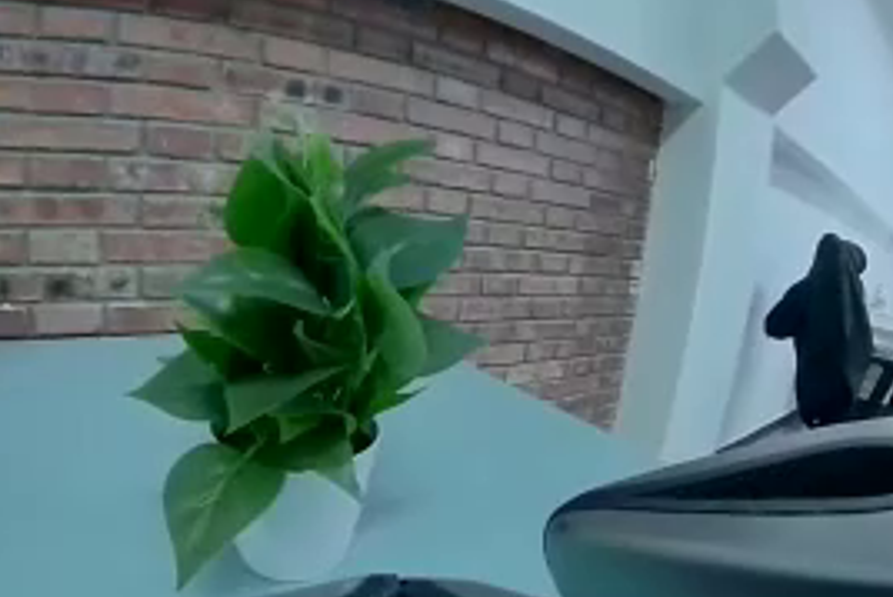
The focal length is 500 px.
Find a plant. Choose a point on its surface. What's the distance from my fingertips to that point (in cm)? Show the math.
Where the fingertips would meet: at (420, 570), depth ≈ 11.0 cm
Plant: at (301, 335), depth ≈ 23.2 cm
Ahead = object depth - fingertip depth = 23.2 - 11.0 = 12.2 cm
Right of the fingertips ≈ -4.7 cm
Down from the fingertips ≈ -5.5 cm
Straight-line distance = sqrt(ahead^2 + right^2 + down^2) = sqrt(12.2^2 + (-4.7)^2 + (-5.5)^2) = 14.2 cm
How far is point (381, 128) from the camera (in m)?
0.898
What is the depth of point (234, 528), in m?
0.210
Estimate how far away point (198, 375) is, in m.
0.279
